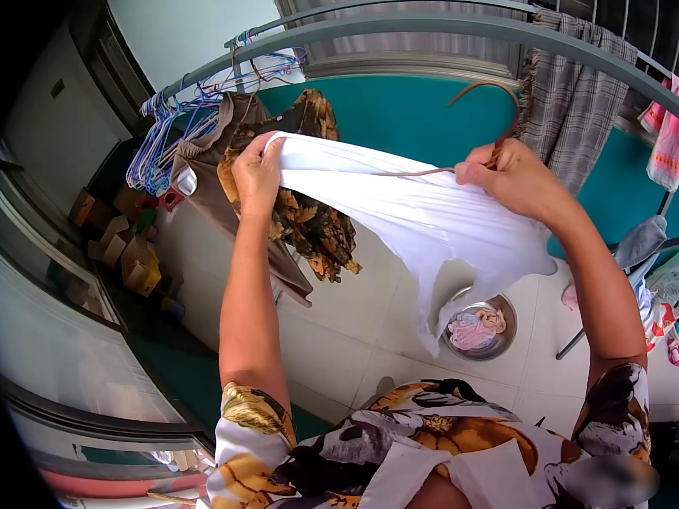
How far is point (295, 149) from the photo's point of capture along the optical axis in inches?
12.61

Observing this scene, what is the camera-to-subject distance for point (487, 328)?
3.909 feet

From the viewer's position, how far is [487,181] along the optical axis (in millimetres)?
196

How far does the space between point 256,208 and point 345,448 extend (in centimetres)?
28.0

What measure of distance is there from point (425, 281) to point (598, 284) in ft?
1.09

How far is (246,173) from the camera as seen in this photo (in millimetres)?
295

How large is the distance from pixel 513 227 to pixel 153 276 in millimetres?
2309

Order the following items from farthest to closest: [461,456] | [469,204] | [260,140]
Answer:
1. [260,140]
2. [469,204]
3. [461,456]

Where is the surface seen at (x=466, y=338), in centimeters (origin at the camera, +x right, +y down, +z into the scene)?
(64.7, 43.5, 118.6)

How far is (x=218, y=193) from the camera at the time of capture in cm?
57.6

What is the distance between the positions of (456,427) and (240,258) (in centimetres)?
29.8

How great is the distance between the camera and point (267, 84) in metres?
1.03

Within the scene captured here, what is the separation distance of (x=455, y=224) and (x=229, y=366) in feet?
1.06

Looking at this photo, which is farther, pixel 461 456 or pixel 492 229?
pixel 492 229

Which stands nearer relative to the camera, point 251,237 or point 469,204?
point 469,204

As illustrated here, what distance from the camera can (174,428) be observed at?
19.92 inches

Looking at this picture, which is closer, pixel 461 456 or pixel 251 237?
pixel 461 456

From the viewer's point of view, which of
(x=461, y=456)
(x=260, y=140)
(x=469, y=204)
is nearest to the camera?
(x=461, y=456)

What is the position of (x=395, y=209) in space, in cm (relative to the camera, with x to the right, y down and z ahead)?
(6.6, -5.5, 30.7)

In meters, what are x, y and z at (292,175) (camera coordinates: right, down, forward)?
(-0.065, -0.104, 0.332)

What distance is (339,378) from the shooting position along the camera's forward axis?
1.41 meters

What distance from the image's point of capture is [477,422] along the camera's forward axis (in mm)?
183

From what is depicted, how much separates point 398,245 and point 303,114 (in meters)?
0.42
